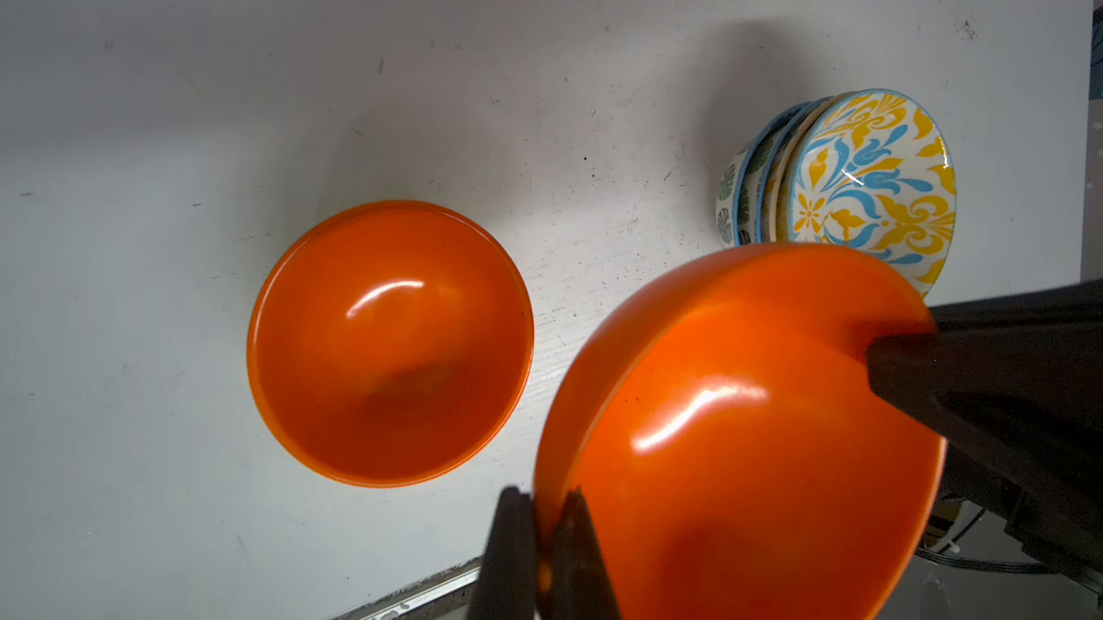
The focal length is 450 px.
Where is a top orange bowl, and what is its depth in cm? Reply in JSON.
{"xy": [390, 328], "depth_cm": 23.4}
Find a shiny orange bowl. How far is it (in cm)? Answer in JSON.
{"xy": [755, 480], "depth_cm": 13.6}
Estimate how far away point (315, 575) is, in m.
0.260
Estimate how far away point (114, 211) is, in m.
0.213
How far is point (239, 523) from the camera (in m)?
0.244
